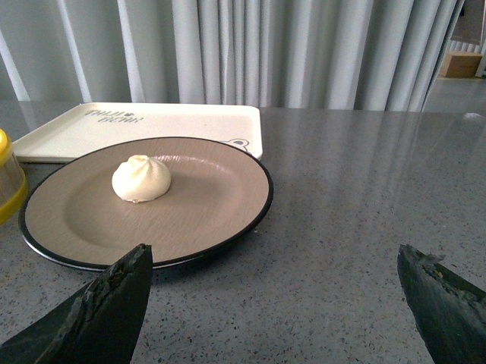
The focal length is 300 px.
If the yellow-rimmed wooden steamer basket located at column 14, row 189 stays put, must the gripper move to the right to align with it? Nope.
Does the claw lie to the right of the plate located at column 74, row 221 here? Yep.
